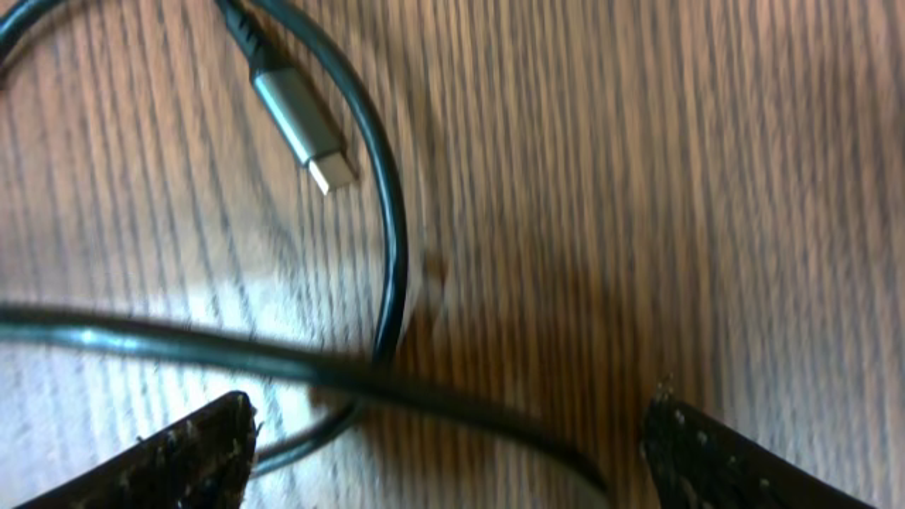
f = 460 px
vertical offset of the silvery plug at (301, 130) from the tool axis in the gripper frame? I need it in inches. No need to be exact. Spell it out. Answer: up by two inches
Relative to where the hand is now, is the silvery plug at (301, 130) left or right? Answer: left
